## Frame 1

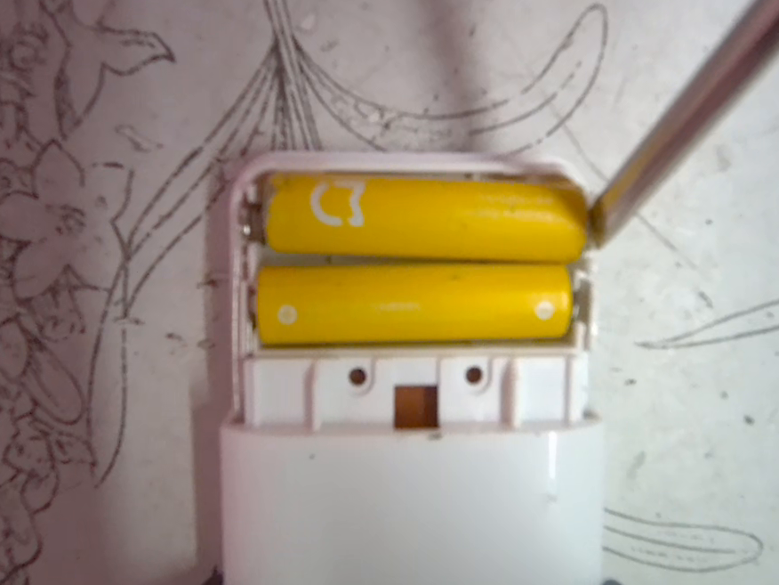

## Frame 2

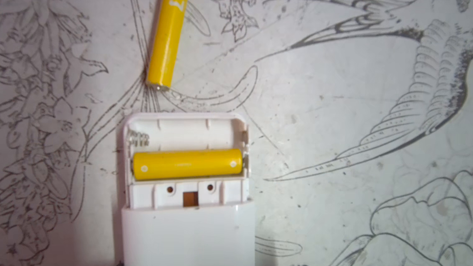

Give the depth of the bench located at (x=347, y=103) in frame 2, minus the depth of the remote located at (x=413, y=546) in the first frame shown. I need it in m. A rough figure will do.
0.03 m.
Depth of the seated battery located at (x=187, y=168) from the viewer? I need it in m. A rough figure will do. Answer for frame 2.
0.09 m.
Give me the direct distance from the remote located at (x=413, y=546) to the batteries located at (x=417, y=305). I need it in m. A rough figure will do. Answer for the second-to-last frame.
0.03 m.
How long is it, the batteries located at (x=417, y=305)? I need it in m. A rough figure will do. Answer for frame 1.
0.04 m.
